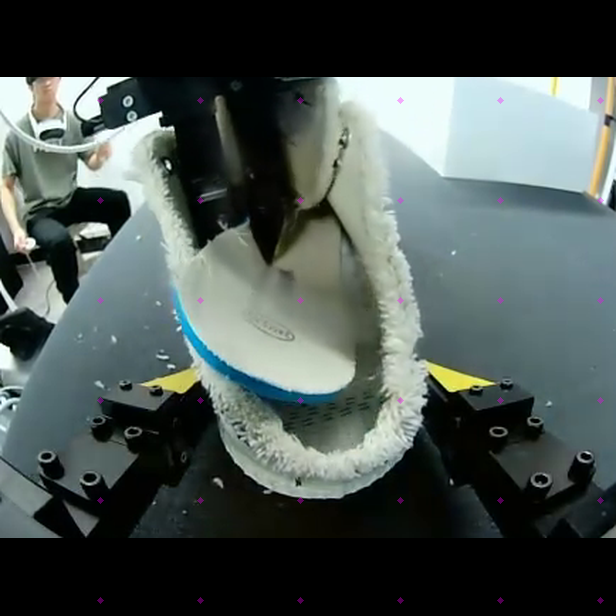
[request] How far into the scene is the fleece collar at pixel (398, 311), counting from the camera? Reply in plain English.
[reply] The fleece collar at pixel (398, 311) sits about 92 mm away.
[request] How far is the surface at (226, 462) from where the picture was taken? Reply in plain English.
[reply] Roughly 105 mm from the viewpoint.
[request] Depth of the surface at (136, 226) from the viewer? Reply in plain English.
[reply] 251 mm.
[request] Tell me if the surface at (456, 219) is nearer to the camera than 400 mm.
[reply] yes
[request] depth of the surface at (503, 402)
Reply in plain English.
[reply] Approximately 67 mm.
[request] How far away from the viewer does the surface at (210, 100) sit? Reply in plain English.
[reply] Depth: 98 mm.
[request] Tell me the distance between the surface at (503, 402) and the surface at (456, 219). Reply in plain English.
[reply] Just about 217 mm.
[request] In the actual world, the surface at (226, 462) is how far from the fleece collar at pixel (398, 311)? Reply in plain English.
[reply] Somewhere around 87 mm.
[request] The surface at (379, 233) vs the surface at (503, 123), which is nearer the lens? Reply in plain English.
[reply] Should be the surface at (379, 233).
